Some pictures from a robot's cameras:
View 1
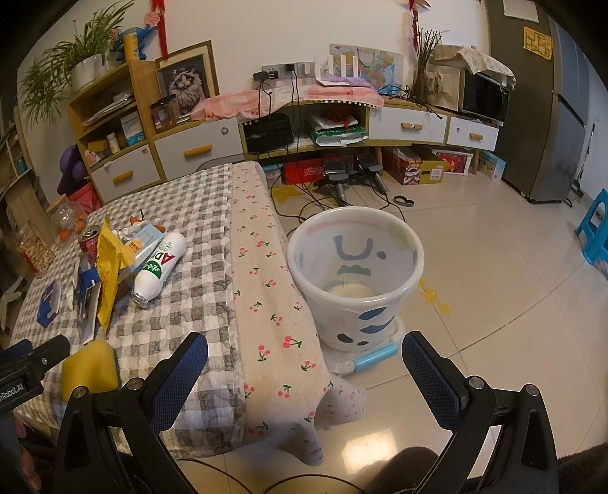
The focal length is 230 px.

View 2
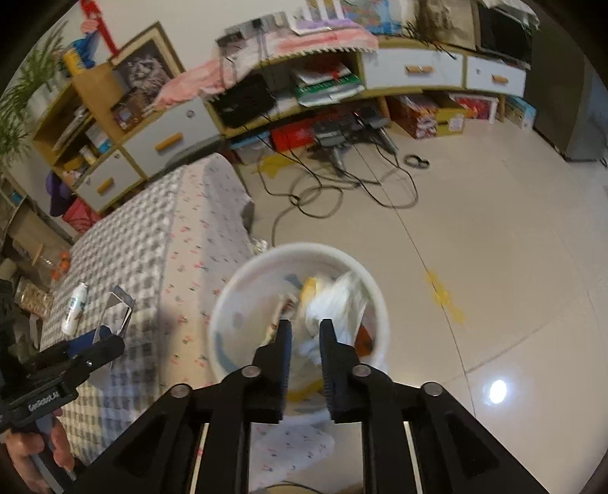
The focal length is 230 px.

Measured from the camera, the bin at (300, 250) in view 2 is 25 centimeters away.
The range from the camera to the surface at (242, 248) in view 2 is 43 centimeters.
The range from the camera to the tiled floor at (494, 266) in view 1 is 64 centimeters.
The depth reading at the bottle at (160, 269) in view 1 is 25 centimeters.
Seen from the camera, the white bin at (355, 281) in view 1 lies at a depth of 47 centimeters.
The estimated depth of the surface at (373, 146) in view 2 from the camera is 78 centimeters.
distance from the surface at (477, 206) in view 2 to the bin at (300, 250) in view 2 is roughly 63 centimeters
